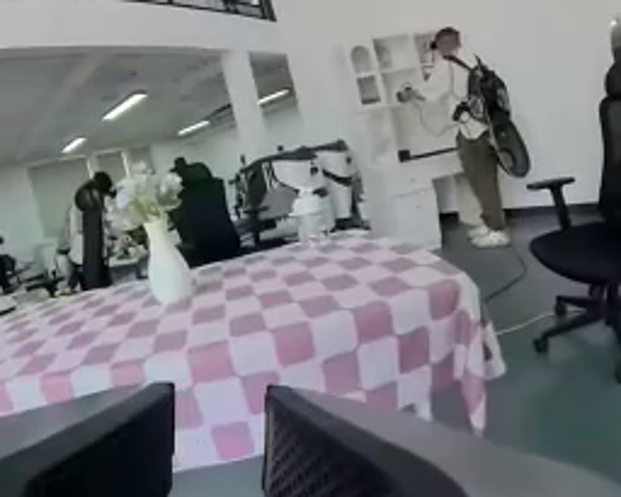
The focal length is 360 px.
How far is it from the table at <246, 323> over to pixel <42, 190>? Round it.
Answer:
229 in
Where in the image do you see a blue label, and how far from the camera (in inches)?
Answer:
no blue label visible
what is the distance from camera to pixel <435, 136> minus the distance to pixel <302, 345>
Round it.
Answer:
103 in
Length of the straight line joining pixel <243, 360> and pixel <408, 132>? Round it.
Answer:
123 in
